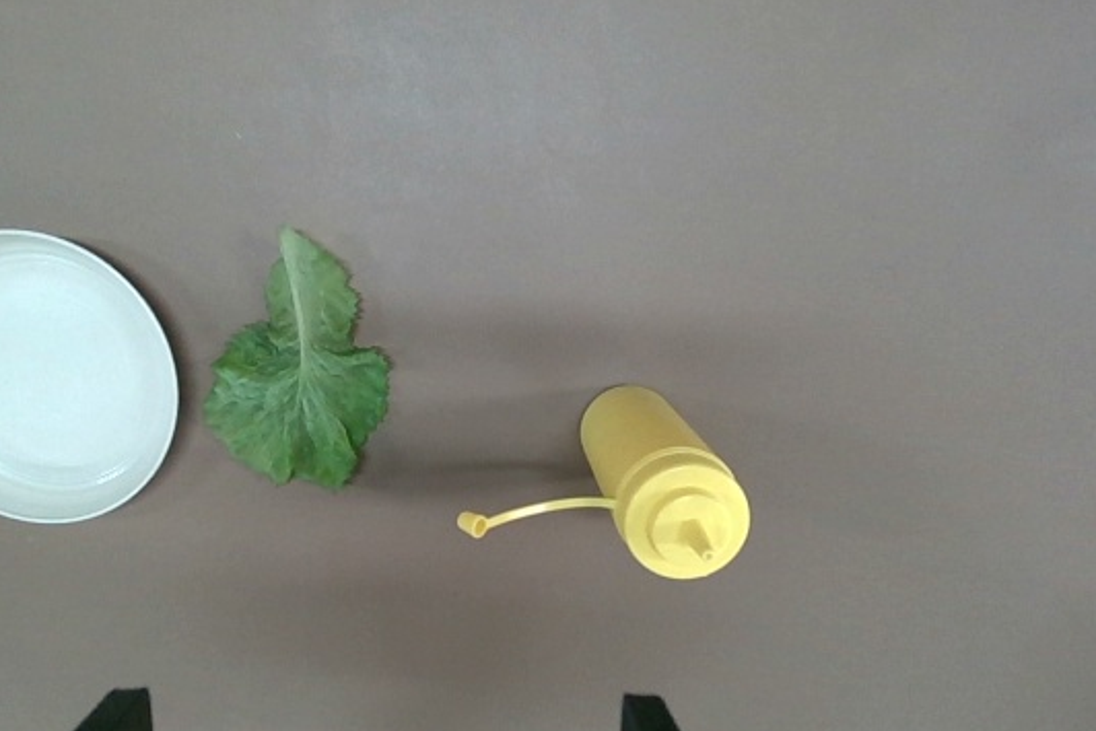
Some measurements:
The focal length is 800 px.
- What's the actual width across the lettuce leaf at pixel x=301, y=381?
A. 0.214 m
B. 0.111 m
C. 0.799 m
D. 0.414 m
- B
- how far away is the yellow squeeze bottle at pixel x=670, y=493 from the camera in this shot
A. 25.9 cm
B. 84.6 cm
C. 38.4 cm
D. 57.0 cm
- C
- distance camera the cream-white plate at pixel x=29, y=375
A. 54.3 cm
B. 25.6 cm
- A
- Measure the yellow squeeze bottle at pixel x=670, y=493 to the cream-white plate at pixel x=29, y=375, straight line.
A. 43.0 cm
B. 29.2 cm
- A
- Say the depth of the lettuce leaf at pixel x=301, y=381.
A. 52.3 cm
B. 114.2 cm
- A
